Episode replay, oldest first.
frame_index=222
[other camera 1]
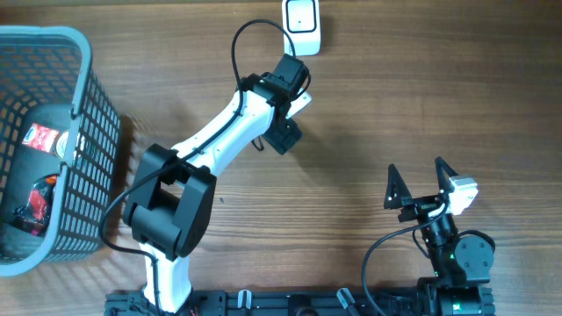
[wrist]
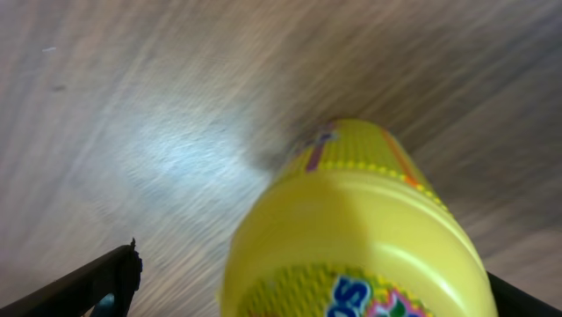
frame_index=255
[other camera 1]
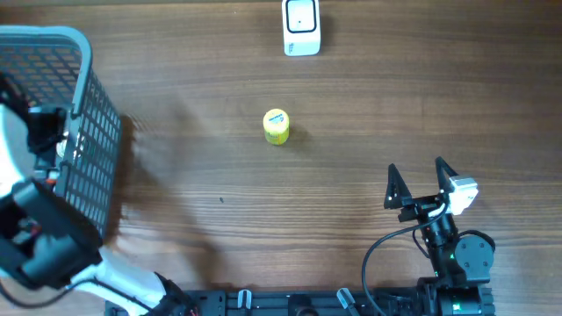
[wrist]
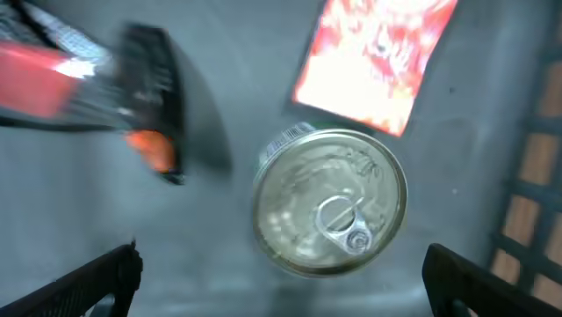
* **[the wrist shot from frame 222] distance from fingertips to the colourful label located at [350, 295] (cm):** 4.9
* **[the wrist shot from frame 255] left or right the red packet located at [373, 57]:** right
